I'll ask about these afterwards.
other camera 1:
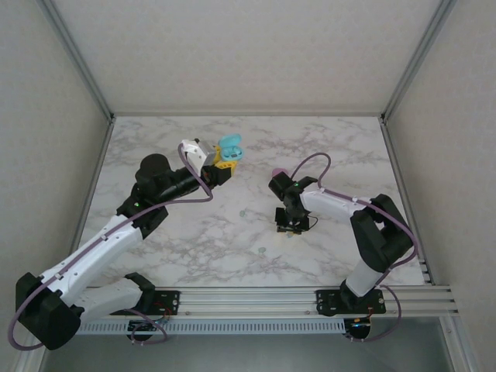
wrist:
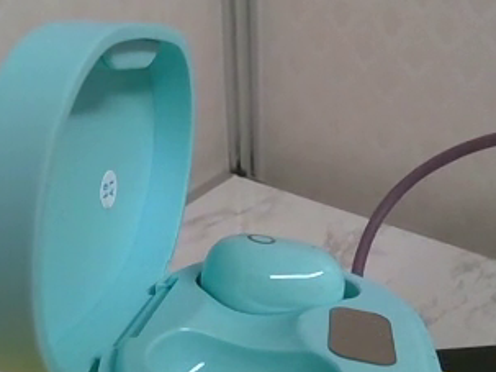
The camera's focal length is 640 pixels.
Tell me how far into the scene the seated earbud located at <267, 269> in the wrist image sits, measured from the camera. The scene depth at the seated earbud located at <267, 269> in the wrist image is 89 mm.
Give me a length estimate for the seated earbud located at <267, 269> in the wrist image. The actual length of the seated earbud located at <267, 269> in the wrist image is close to 21 mm.
